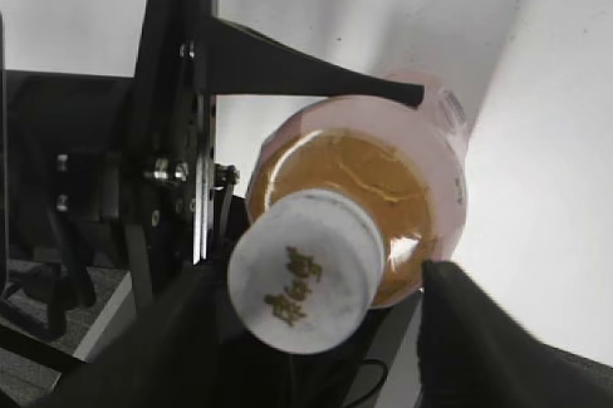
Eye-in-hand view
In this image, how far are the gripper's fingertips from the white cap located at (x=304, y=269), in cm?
The fingertips are 0.9 cm from the white cap located at (x=304, y=269).
